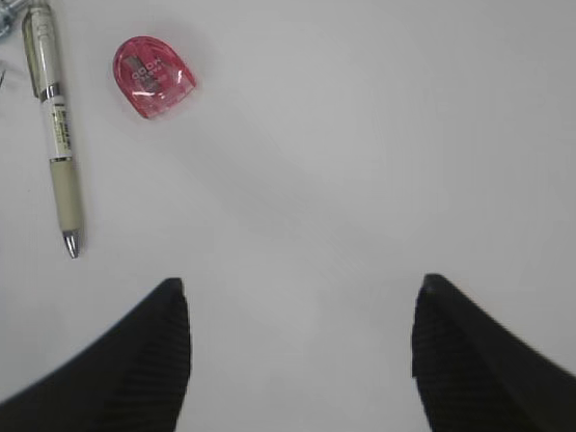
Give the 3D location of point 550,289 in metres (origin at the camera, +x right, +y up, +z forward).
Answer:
(0.176, -0.049, 0.343)

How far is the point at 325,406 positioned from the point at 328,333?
4.5 cm

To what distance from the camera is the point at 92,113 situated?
0.291 m

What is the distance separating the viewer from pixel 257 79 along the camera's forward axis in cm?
30.3

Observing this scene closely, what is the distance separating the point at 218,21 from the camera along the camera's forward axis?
0.975 ft

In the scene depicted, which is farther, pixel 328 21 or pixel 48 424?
pixel 328 21

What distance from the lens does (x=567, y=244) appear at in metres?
0.342

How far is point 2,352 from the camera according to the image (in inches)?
11.61

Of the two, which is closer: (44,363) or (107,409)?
(107,409)

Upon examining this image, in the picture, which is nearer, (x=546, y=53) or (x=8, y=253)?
(x=8, y=253)

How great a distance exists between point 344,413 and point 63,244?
196 mm

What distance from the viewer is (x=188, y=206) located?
30.3 centimetres

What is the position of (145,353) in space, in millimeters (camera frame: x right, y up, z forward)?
(-24, -23, 89)

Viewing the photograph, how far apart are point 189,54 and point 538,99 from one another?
0.744 ft

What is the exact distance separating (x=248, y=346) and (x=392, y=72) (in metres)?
0.191

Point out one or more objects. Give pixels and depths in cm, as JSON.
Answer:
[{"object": "pink pencil sharpener", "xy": [155, 78], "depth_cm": 28.1}, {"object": "cream pen", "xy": [55, 131], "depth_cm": 28.0}]

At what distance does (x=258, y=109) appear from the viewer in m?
0.304

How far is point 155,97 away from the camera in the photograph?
284 millimetres
